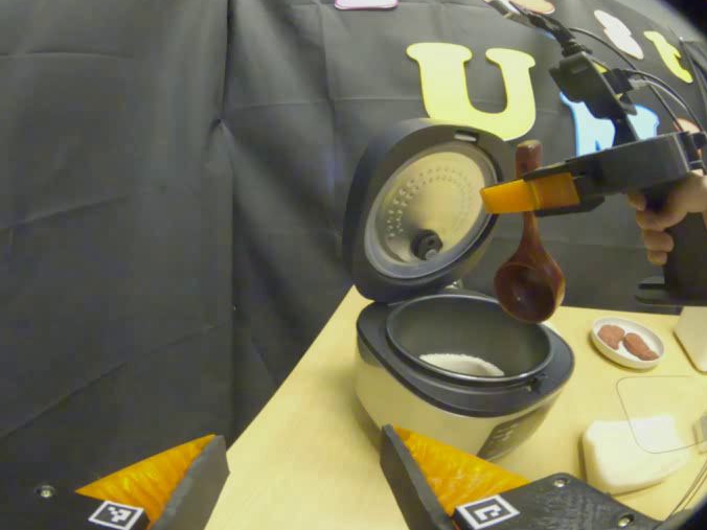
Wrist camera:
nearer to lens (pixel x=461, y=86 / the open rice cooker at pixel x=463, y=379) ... The open rice cooker at pixel x=463, y=379
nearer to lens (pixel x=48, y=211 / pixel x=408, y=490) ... Pixel x=408, y=490
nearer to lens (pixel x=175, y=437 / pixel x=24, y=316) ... Pixel x=24, y=316
